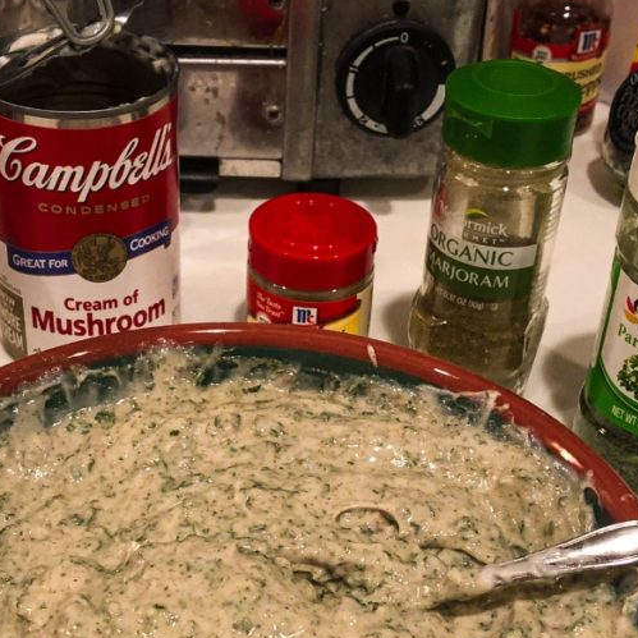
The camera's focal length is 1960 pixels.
the red cap spice jar @ (311, 262) observed depth:
63.4 cm
the surface at (542, 27) observed depth:
77.6 cm
the surface at (69, 215) observed depth:
62.6 cm
the surface at (347, 248) observed depth:
63.6 cm
the surface at (164, 183) observed depth:
63.7 cm
the surface at (542, 27) / the red cap spice jar @ (311, 262) distance:
20.2 cm
